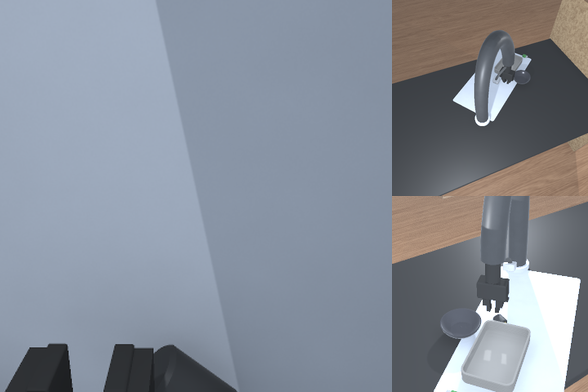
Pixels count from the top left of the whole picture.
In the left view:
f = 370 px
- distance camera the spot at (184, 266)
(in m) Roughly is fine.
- ~0.13 m.
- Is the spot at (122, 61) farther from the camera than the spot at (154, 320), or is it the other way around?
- The spot at (154, 320).
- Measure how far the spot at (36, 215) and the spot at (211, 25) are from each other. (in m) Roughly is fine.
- ~0.08 m.
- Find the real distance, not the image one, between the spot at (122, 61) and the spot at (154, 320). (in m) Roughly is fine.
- ~0.09 m.
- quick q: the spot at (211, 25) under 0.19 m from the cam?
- Yes.
